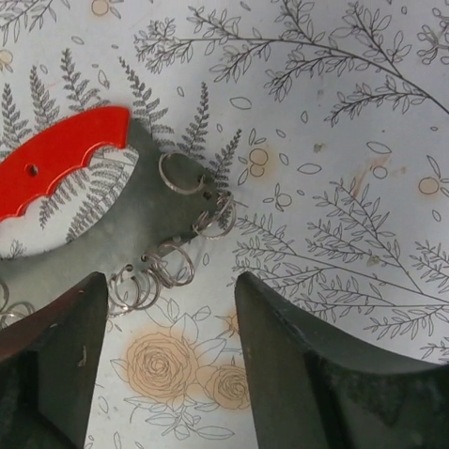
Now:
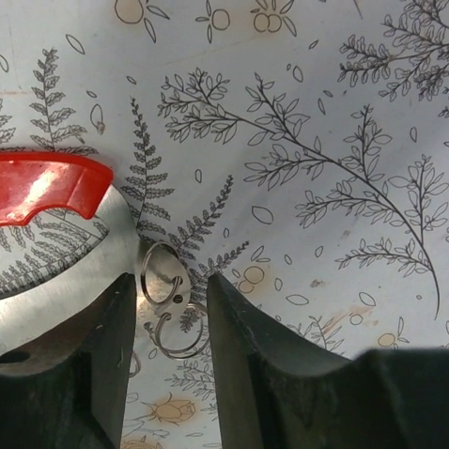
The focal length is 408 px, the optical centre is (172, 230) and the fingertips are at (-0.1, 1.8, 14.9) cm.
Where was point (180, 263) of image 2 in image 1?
[195, 165]
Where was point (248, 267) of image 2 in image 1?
[250, 151]
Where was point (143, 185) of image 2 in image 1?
[146, 113]
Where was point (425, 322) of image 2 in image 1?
out of view
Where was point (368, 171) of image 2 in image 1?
[309, 35]
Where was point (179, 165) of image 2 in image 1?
[165, 89]
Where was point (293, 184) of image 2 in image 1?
[253, 70]
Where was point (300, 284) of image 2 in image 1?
[303, 152]
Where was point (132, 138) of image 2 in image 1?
[128, 83]
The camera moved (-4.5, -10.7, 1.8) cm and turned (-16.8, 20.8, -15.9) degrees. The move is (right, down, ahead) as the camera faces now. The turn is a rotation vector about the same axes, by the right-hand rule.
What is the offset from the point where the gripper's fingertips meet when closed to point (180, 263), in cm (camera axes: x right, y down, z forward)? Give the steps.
In image 1: (195, 165)
Lens distortion: small
Without the rotation = (195, 165) rotated by (16.8, -20.8, 15.9) degrees = (77, 15)
Shift in y = 15 − 263 = -248 px
Pixels from centre = 15 − 230 = -215 px
Depth = (focal length × move down − pixels from centre × move ahead) / shift = (408 × (-10.7) − (-215) × 1.8) / (-248) = (-4365.6 − (-387)) / (-248) = -3978.6 / (-248) = 16.0 cm
Right of the camera = (x − centre x) × depth / focal length = (180 − 172) × 16.0 / 408 = 0.3 cm
Down from the camera = (y − centre y) × depth / focal length = (263 − 230) × 16.0 / 408 = 1.3 cm
Offset = (right, down, depth) − fingertips = (0.3, 1.3, 16.0) − (-0.1, 1.8, 14.9) = (0.4, -0.5, 1.1) cm
Between the fingers? maybe
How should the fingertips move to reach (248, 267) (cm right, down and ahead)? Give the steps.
In image 1: (250, 151)
Lens distortion: small
Without the rotation = (250, 151) rotated by (16.8, -20.8, 15.9) degrees = (140, 24)
Shift in y = 24 − 267 = -243 px
Pixels from centre = 24 − 230 = -206 px
Depth = (focal length × move down − pixels from centre × move ahead) / shift = (408 × (-10.7) − (-206) × 1.8) / (-243) = (-4365.6 − (-370.8)) / (-243) = -3994.8 / (-243) = 16.4 cm
Right of the camera = (x − centre x) × depth / focal length = (248 − 172) × 16.4 / 408 = 3.1 cm
Down from the camera = (y − centre y) × depth / focal length = (267 − 230) × 16.4 / 408 = 1.5 cm
Offset = (right, down, depth) − fingertips = (3.1, 1.5, 16.4) − (-0.1, 1.8, 14.9) = (3.2, -0.3, 1.5) cm
Between the fingers? maybe
